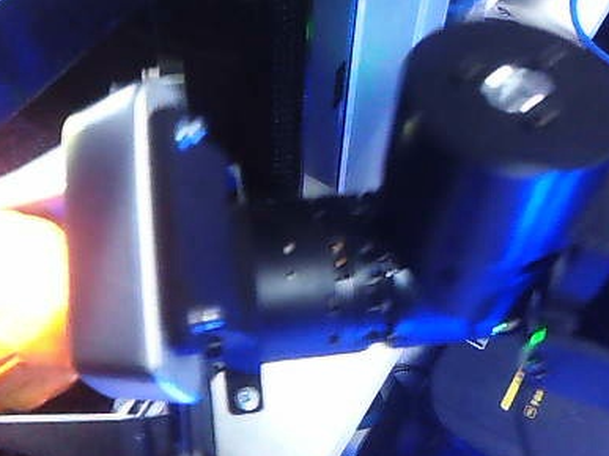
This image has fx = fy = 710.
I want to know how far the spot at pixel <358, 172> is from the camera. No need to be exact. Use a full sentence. The spot at pixel <358, 172> sits 35 cm from the camera.
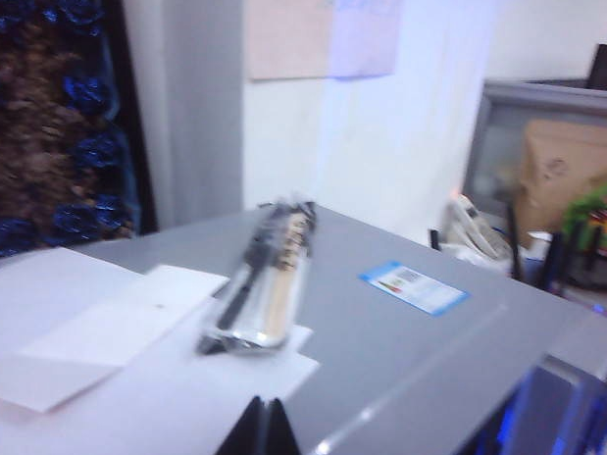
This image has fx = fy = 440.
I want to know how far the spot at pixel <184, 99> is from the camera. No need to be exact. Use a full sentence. The spot at pixel <184, 99> sits 62 cm from the camera.
